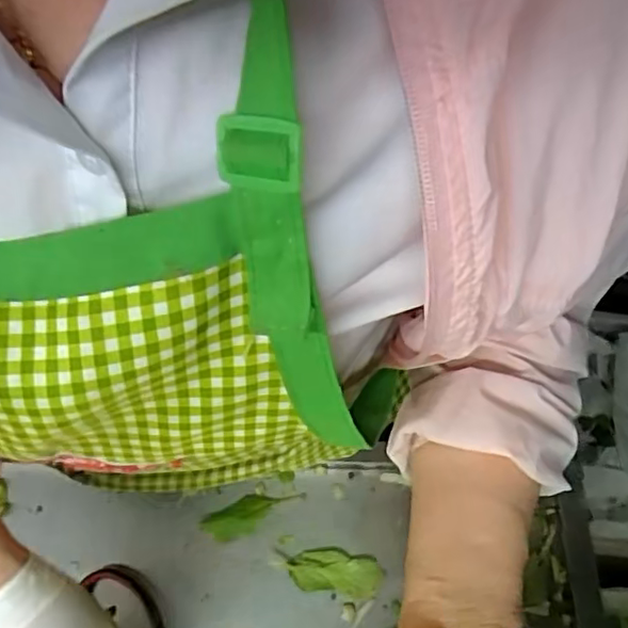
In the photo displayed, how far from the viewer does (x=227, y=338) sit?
0.245 m

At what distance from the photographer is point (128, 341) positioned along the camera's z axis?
228mm

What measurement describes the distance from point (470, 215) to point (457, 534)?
18.5 centimetres

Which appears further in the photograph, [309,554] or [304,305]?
[309,554]

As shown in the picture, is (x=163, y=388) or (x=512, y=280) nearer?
(x=512, y=280)

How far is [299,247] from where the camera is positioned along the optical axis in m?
0.214

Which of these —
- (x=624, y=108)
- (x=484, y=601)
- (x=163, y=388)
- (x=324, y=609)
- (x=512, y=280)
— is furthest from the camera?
(x=324, y=609)

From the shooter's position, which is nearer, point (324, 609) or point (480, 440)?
point (480, 440)

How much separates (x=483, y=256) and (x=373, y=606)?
340mm

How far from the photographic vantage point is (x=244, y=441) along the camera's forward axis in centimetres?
29.0

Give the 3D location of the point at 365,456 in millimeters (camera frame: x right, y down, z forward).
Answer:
(40, 111, 496)

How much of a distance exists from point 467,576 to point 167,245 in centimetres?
21.1

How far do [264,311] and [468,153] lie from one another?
0.090 m

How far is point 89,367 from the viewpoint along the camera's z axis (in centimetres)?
23.1

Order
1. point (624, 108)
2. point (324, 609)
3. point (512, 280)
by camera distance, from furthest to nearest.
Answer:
point (324, 609) > point (512, 280) > point (624, 108)

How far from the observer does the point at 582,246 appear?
0.706ft

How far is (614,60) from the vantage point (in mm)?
189

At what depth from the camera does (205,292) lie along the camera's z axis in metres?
0.224

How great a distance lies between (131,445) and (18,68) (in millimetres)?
168

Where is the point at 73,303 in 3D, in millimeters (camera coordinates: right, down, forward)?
(-86, -4, 228)

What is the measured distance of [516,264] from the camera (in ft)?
0.715

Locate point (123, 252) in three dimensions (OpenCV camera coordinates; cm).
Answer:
(-6.5, -2.1, 21.9)

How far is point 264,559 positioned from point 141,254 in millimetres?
333
